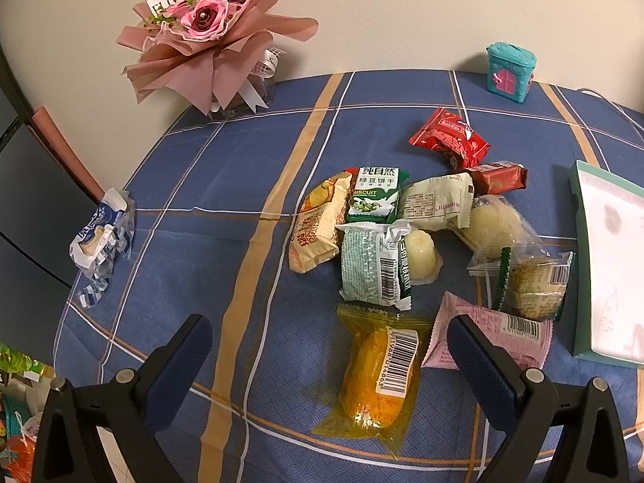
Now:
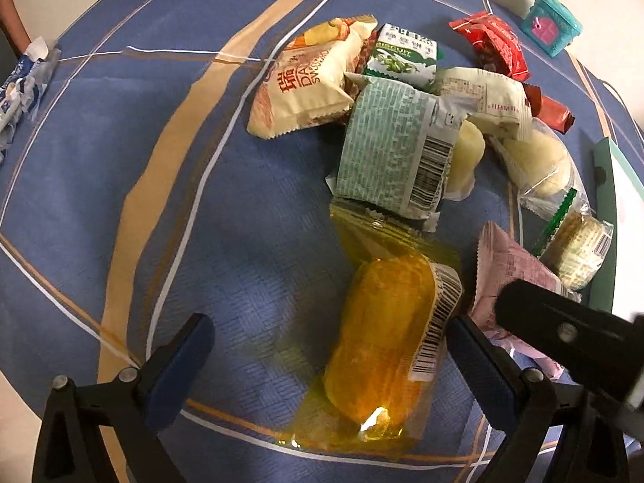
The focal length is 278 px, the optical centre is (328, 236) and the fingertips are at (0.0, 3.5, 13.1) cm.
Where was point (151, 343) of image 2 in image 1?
[247, 396]
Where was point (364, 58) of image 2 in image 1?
[347, 207]
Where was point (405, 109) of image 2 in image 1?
[365, 245]
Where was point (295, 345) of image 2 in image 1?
[331, 388]
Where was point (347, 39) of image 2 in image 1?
[332, 199]
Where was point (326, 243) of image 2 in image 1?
[343, 329]
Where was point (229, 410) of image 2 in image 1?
[295, 429]
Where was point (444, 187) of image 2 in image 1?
[404, 282]
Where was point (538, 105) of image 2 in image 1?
[485, 182]
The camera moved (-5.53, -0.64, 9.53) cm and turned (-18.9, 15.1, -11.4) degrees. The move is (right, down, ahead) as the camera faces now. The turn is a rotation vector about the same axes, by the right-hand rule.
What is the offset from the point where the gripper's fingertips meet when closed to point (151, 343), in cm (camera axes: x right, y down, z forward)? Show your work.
In image 1: (247, 396)
Lens distortion: too large to triangulate
Depth by eye ≈ 11.7 cm
Right of the camera ≈ -9.3 cm
Down from the camera ≈ 5.6 cm
From the fingertips = (right, down, depth) − fingertips = (-9.3, 5.6, 11.7) − (0.0, 3.5, 13.1) = (-9.3, 2.1, -1.4) cm
Would closing now pinch that exact spot? no
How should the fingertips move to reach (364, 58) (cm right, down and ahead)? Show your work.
In image 1: (347, 207)
Lens distortion: too large to triangulate
Depth by eye ≈ 13.7 cm
Right of the camera ≈ 2.1 cm
Down from the camera ≈ -10.4 cm
From the fingertips = (right, down, depth) − fingertips = (2.1, -10.4, 13.7) − (0.0, 3.5, 13.1) = (2.1, -13.9, 0.6) cm
Would closing now pinch that exact spot? no
